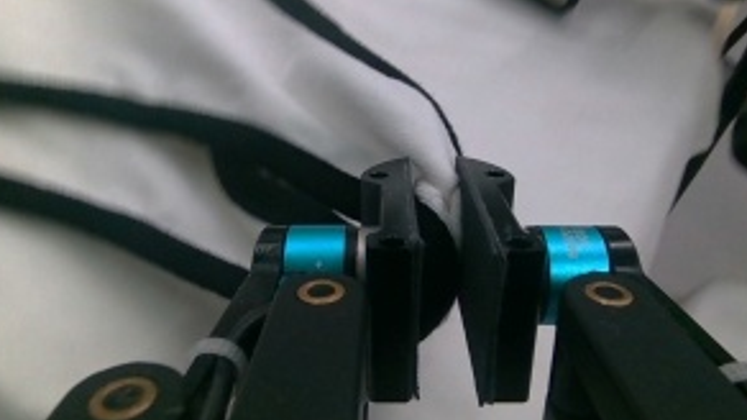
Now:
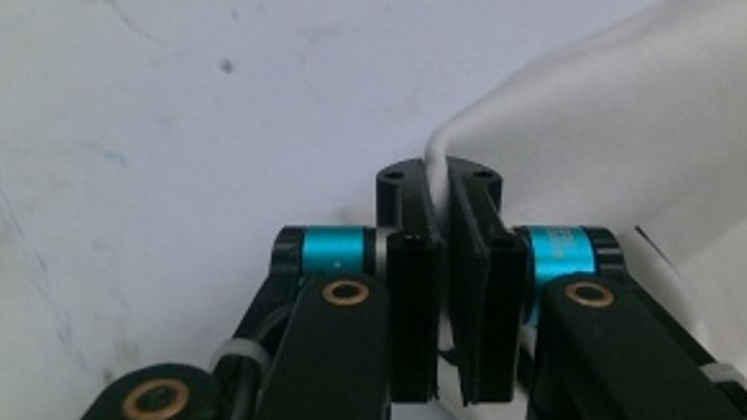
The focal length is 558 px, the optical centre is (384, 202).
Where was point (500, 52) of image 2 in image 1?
out of view
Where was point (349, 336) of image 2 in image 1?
on the gripper
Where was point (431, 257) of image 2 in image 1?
on the gripper
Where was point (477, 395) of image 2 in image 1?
on the gripper
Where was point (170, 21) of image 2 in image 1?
out of view
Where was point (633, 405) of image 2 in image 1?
on the gripper
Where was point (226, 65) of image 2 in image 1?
out of view
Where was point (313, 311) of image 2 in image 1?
on the gripper
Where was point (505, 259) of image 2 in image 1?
on the gripper
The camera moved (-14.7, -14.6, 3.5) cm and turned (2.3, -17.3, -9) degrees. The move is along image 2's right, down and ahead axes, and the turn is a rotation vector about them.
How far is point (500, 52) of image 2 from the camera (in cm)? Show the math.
In image 1: out of view, so can't triangulate
Depth by eye ≈ 25.7 cm
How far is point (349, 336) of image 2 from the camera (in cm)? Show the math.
In image 1: it moves with the camera, so can't triangulate
Depth by eye ≈ 6.5 cm
